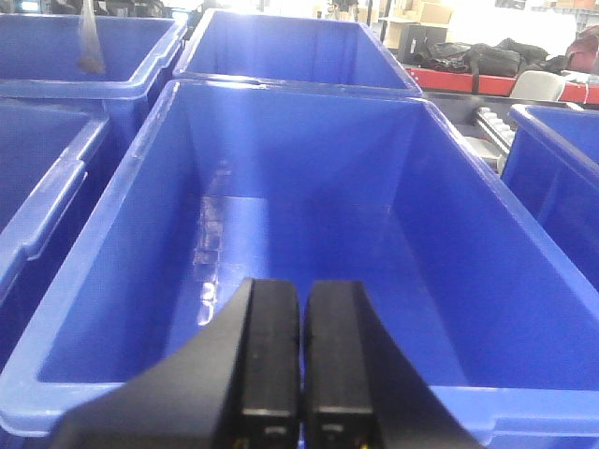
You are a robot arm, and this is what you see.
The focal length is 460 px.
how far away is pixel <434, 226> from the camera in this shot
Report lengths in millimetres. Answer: around 546 millimetres
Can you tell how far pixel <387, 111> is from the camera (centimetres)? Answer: around 62.7 centimetres
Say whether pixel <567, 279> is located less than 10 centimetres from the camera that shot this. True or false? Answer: false
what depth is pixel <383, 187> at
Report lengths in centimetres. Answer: around 68.2 centimetres
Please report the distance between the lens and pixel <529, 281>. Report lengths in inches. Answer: around 14.4 inches
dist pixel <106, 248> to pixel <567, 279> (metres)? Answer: around 0.324 metres
